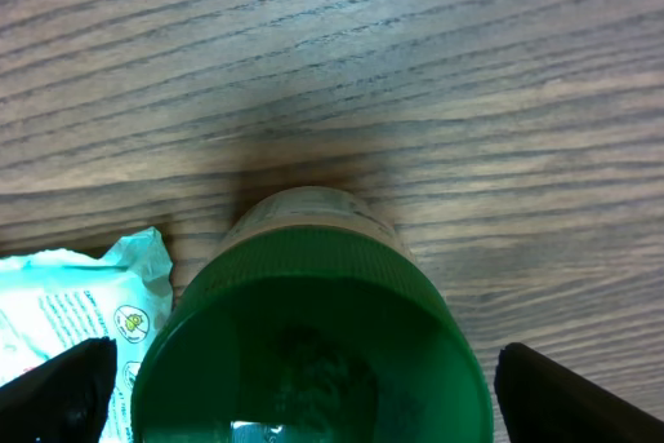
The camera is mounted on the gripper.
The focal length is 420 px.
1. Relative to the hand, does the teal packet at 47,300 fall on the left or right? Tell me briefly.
Left, I think.
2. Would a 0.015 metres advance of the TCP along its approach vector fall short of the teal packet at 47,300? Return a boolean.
true
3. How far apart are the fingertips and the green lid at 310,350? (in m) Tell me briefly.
About 0.031 metres.
